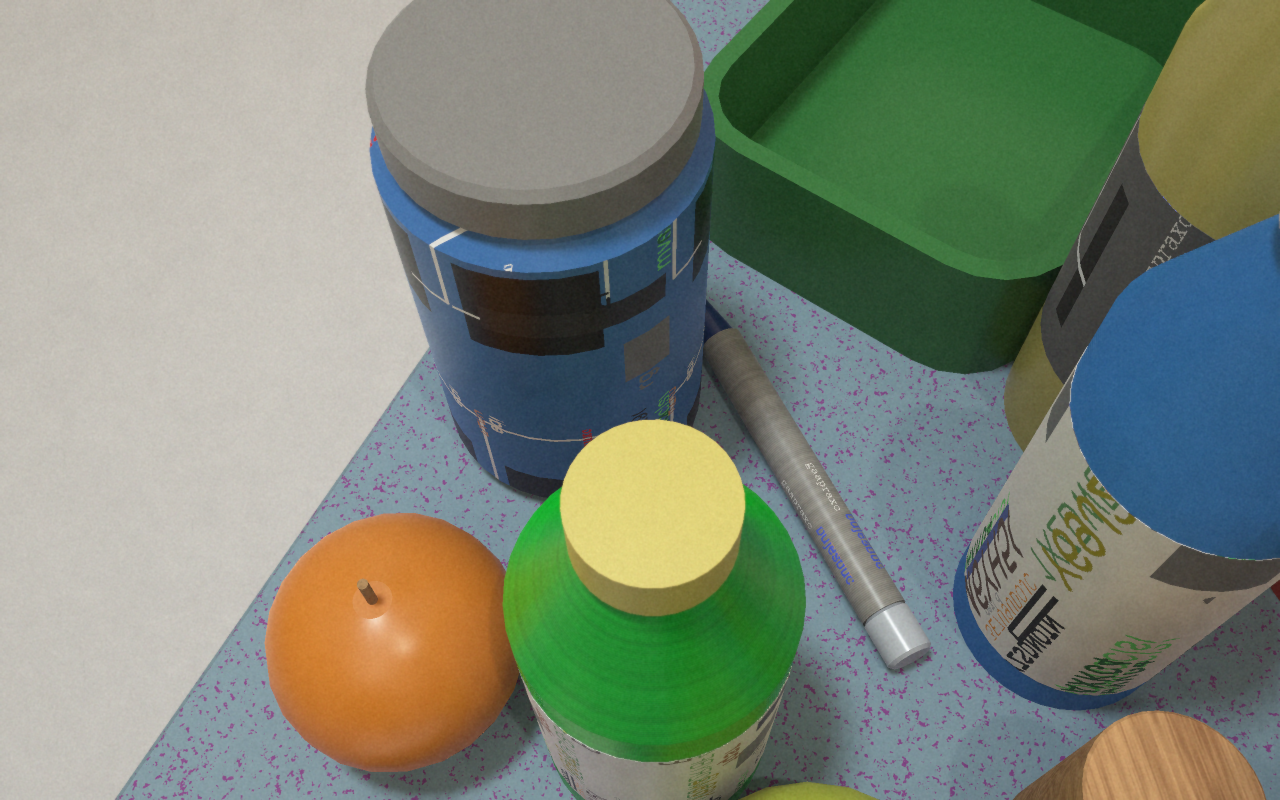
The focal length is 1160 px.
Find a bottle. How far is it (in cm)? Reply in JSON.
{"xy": [654, 618], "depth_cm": 19.5}
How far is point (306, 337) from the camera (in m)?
1.155
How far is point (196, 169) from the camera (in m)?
1.266
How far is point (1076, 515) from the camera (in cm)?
23.5
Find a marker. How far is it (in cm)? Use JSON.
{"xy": [814, 496], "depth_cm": 32.5}
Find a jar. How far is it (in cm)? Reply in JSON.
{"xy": [549, 215], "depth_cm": 22.6}
